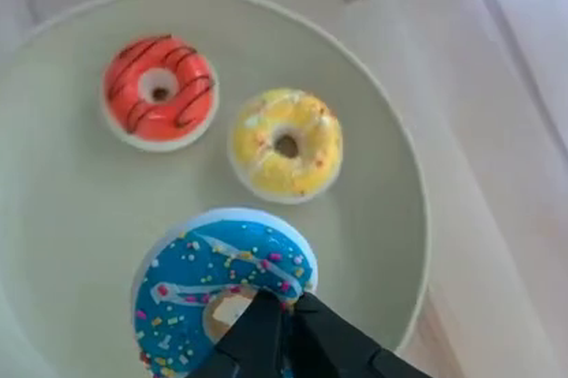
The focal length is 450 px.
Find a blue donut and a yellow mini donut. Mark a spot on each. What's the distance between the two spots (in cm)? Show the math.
Blue donut: pixel (235, 250), depth ≈ 10.2 cm
Yellow mini donut: pixel (284, 138), depth ≈ 19.1 cm
Gap across the image ≈ 5.0 cm
Depth gap = 19.1 - 10.2 = 8.9 cm
Straight-line distance = √(gap across the image² + depth gap²) = √(5.0² + 8.9²) = 10.2 cm
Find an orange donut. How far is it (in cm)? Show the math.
Position in the image: (160, 98)
Edges: (133, 42), (184, 145)
Apparent span = √((184 - 133)² + (145 - 42)²) = 115 px
Physical span ≈ 4.8 cm
Depth = focal length · physical span / apparent span = 450 · 4.8 / 115 = 18.8 cm
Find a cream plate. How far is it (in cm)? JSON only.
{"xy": [53, 204], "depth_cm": 19.5}
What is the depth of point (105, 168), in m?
0.199
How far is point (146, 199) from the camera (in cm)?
19.9
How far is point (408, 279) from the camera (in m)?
0.184
